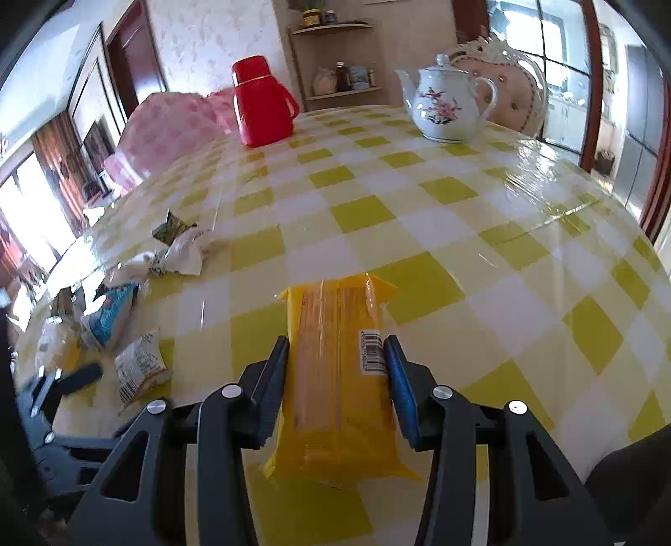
Query: Which is nearer to us in this shot, point 451,386 or the yellow checked table @ 461,235?
Result: point 451,386
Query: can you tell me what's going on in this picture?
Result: a black gripper is reaching around a yellow packet on a checked tablecloth, with some wrappers, a red jug and a teapot also on the table.
Query: The pink checked cover @ 168,130 farther than the white flowered teapot @ 447,105 by? [inches]
Result: 21.7
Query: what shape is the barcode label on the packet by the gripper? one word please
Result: rectangular
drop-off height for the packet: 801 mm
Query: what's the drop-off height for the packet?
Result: the drop-off height is 801 mm.
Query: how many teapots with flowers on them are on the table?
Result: just one
